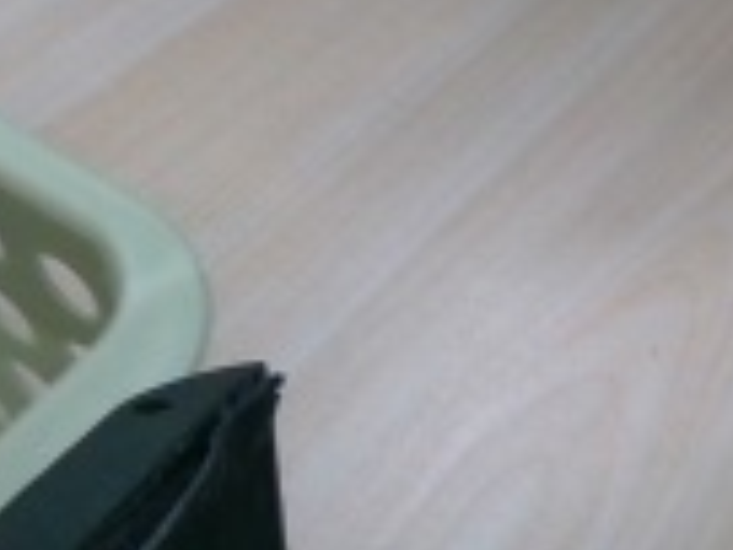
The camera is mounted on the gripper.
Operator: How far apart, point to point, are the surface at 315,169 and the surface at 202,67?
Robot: 3.9 cm
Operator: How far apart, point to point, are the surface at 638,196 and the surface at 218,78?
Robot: 9.5 cm
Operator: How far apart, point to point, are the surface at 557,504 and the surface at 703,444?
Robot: 3.0 cm
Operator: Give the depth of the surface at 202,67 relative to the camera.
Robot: 27.1 cm
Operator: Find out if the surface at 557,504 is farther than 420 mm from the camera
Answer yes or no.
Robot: no
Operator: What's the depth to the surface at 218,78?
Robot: 26.9 cm
